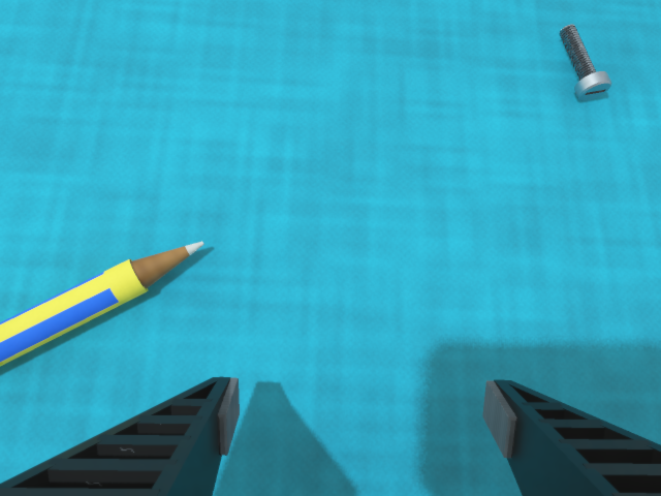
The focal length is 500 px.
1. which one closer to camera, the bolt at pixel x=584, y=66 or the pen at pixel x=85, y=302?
pen
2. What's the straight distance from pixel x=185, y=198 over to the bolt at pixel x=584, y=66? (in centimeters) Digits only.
14.8
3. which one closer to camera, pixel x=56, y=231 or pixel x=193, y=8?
pixel x=56, y=231
